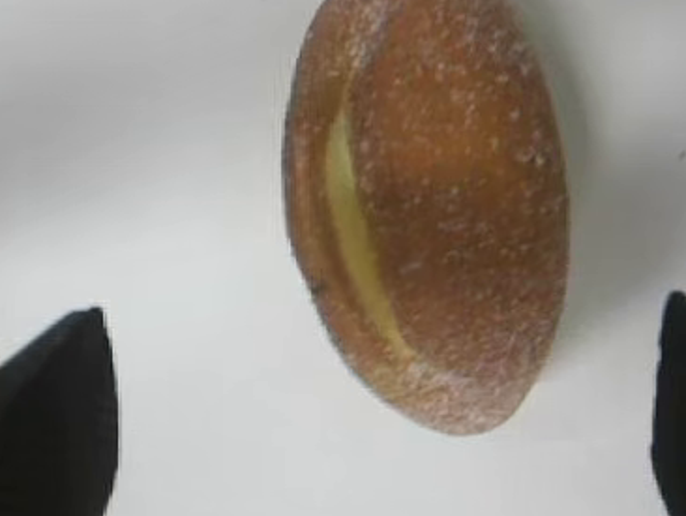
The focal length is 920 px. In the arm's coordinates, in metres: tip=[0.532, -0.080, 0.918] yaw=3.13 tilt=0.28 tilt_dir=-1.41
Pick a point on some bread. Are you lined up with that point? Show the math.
Bread: at (422, 152)
Where the gripper would land: (394, 242)
Gap right in the picture: about 0.006 m
Gap up in the picture: about 0.019 m
Picture right, in the arm's axes = (cos(yaw), sin(yaw)) = (cos(3.13), sin(3.13)) = (-1.000, 0.012)
Picture up, in the arm's axes = (-sin(yaw), cos(yaw)) = (-0.012, -1.000)
Move = gap right * picture right + gap up * picture up = 0.006 * (-1.000, 0.012) + 0.019 * (-0.012, -1.000) = (-0.006, -0.019) m
New position = tip + move = (0.532, -0.080) + (-0.006, -0.019) = (0.526, -0.099) m
Length of the move = sqrt((-0.006)^2 + (-0.019)^2) = 0.01992 m
Lined up (within 0.02 m)? 0.01992 < 0.02, so yes
